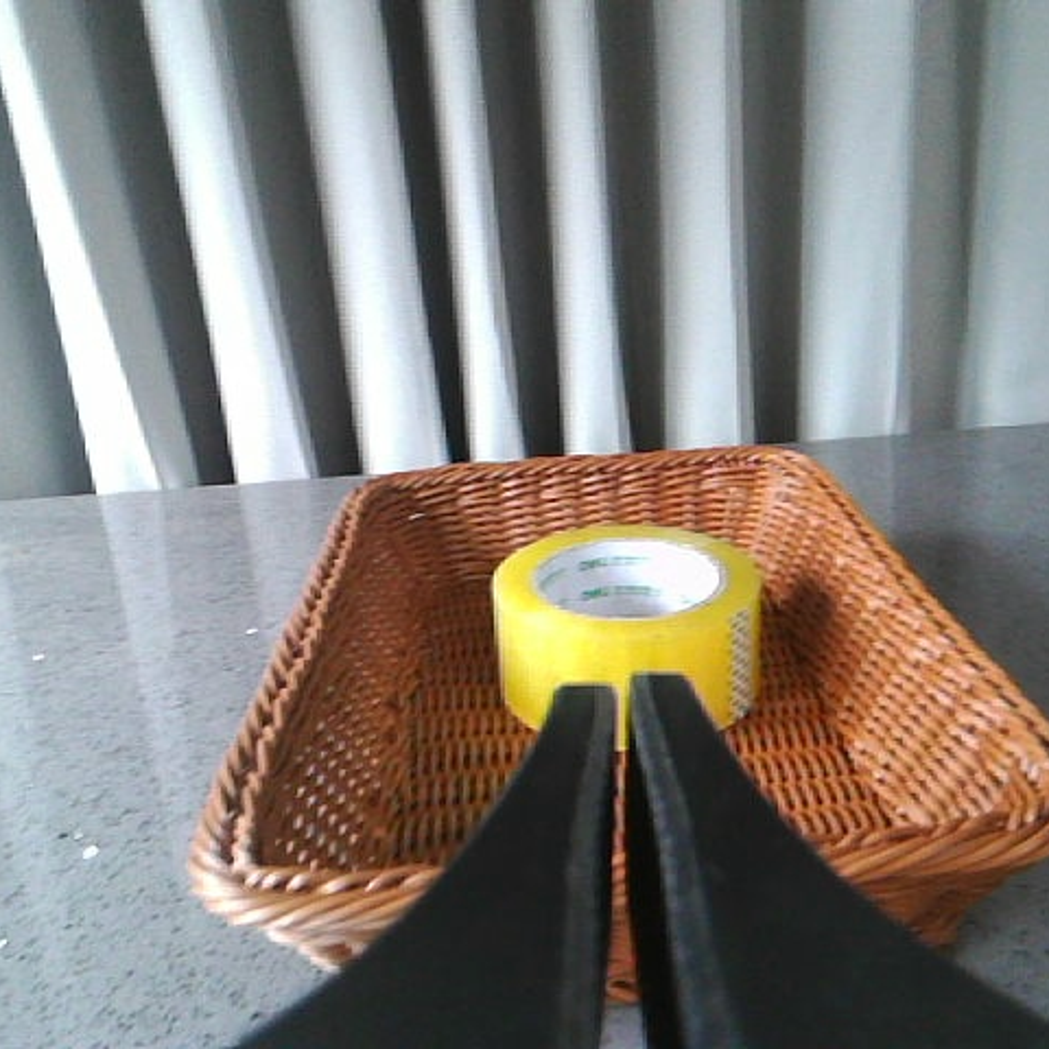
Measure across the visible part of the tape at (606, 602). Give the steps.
Actual span ≈ 10.4 cm
Edges: (497, 637), (757, 637)
Span in the image = 757 - 497 = 260 px
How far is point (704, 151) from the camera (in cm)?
73.2
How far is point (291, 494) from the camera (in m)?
0.737
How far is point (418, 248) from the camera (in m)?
0.753
